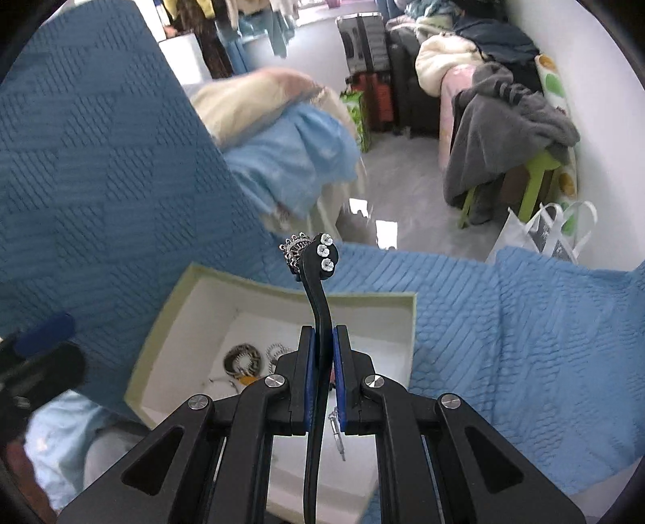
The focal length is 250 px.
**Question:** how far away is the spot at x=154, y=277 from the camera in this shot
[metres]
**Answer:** About 0.229m from the camera.

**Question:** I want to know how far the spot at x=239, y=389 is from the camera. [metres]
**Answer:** Around 0.264m.

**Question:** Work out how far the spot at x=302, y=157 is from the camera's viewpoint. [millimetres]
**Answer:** About 473mm from the camera.

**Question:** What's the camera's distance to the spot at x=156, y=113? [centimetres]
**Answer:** About 19.1cm from the camera.

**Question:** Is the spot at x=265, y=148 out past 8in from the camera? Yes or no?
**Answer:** yes

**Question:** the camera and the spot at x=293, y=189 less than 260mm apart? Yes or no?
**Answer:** no

